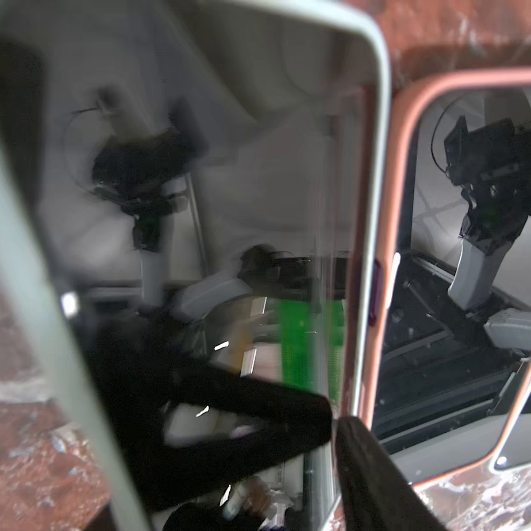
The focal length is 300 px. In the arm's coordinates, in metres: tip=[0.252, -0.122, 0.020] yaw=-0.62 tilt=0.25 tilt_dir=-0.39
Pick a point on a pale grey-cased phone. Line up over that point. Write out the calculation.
Pale grey-cased phone: pixel (256, 162)
Spot straight below the gripper: (257, 401)
Gap right in the image: about 0.001 m
Gap up in the image: about 0.077 m
Image right, in the arm's axes = (cos(yaw), sin(yaw)) = (cos(-0.62), sin(-0.62)) = (0.814, -0.581)
Image up, in the arm's axes = (-sin(yaw), cos(yaw)) = (0.581, 0.814)
Move = gap right * image right + gap up * image up = 0.001 * (0.814, -0.581) + 0.077 * (0.581, 0.814) = (0.046, 0.062) m
New position = tip + move = (0.252, -0.122) + (0.046, 0.062) = (0.298, -0.060) m
Length of the move = sqrt(0.046^2 + 0.062^2) = 0.077 m
Lined up before the move (within 0.02 m)? 0.077 >= 0.02, so no
